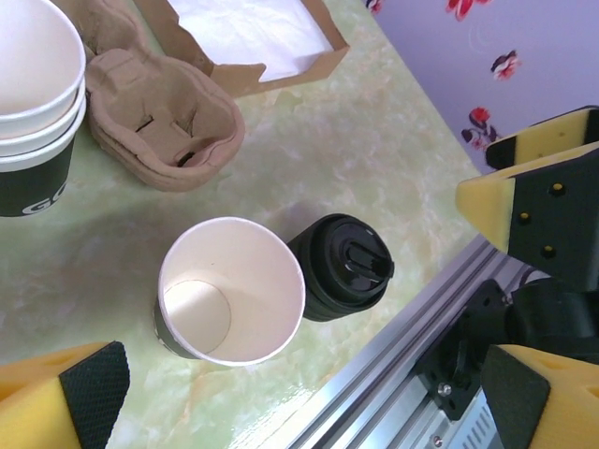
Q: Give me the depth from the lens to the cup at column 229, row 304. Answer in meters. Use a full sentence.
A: The cup at column 229, row 304 has a depth from the camera of 0.319 m.
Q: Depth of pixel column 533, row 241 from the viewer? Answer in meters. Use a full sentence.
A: The z-distance from the camera to pixel column 533, row 241 is 0.160 m.
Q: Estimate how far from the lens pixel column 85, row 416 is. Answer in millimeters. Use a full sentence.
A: The distance between the lens and pixel column 85, row 416 is 77 mm.
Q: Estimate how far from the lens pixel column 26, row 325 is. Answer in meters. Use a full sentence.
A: Pixel column 26, row 325 lies at roughly 0.247 m from the camera.
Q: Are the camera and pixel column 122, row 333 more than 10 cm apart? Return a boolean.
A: True
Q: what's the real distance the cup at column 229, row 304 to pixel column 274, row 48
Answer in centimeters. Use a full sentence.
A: Taking depth into account, the cup at column 229, row 304 and pixel column 274, row 48 are 31.0 cm apart.
